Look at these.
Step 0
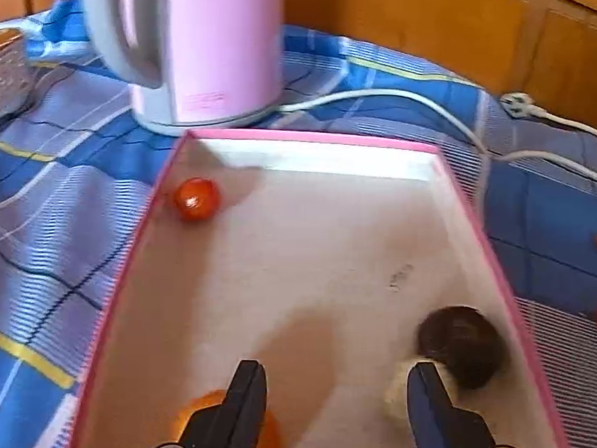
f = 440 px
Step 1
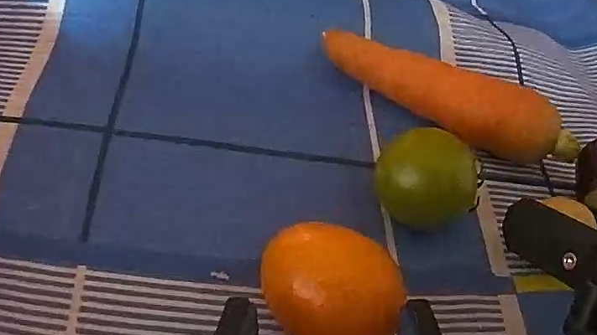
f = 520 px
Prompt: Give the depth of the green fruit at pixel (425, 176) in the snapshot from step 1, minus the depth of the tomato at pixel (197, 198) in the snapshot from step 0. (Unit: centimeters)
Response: -8.7 cm

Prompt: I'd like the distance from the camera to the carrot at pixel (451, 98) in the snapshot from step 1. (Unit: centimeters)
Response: about 19.5 cm

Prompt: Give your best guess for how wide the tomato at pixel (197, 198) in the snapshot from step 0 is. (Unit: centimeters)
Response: about 2.9 cm

